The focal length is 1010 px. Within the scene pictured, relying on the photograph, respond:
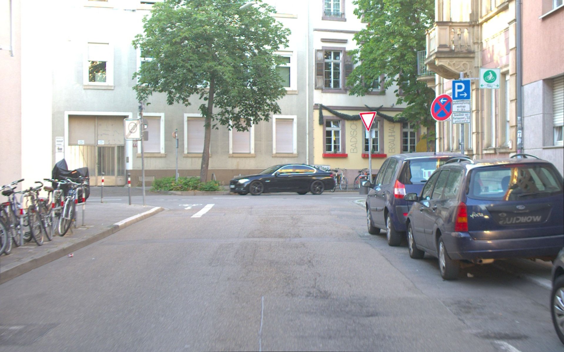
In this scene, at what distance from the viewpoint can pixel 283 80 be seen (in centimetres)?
4623

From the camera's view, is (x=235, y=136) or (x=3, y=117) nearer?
(x=3, y=117)

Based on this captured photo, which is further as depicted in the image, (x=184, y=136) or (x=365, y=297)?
(x=184, y=136)

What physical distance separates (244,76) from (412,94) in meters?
15.6

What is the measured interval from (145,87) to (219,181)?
559 cm

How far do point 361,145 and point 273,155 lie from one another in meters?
5.42

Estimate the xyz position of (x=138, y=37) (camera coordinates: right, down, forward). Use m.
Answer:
(-7.33, -6.92, 52.06)

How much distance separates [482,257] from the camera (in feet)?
39.5

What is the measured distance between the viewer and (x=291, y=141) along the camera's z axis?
5546 centimetres

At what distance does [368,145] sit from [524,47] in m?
33.7

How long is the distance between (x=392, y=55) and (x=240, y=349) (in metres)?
41.7

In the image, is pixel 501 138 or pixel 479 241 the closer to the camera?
pixel 479 241

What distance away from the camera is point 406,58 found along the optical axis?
52102mm

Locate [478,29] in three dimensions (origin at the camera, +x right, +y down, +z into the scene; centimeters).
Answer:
(554, -395, 2802)

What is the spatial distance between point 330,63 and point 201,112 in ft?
26.3

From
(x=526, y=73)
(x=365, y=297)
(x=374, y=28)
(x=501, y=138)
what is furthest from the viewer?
(x=374, y=28)

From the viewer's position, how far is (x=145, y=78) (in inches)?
2053

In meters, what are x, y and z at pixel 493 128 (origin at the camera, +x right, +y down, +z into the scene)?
(5.83, -1.19, 27.46)

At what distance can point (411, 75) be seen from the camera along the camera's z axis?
53892 millimetres

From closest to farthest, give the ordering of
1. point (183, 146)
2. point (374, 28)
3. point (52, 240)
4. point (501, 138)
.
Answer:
point (52, 240) → point (501, 138) → point (183, 146) → point (374, 28)

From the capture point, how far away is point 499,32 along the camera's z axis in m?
26.6

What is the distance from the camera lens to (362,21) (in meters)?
56.9

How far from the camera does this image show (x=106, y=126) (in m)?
52.1
